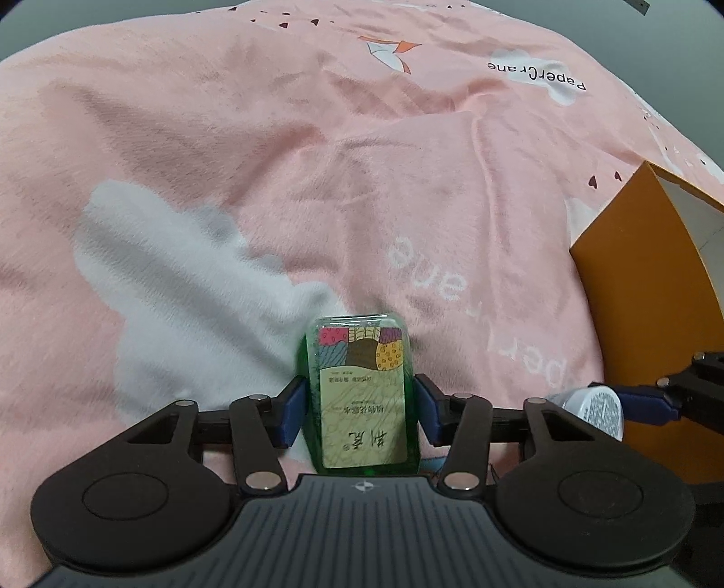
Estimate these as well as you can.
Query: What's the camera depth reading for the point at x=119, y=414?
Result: around 6.9 cm
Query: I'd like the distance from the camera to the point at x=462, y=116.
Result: around 26.4 cm
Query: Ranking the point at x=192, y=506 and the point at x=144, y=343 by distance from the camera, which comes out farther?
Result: the point at x=144, y=343
